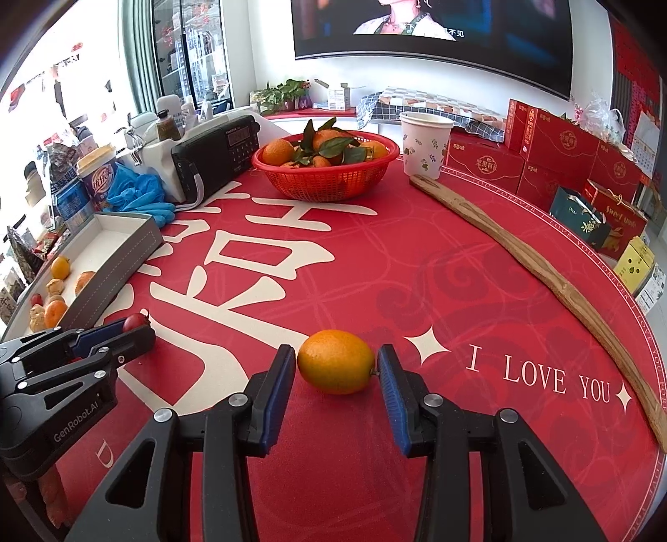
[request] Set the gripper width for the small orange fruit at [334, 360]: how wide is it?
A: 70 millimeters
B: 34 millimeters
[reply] B
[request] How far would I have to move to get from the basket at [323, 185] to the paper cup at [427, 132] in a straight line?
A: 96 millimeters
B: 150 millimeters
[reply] B
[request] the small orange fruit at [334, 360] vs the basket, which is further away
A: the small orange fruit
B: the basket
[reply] B
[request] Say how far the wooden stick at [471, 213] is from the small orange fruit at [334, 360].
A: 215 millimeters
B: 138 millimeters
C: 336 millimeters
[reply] A
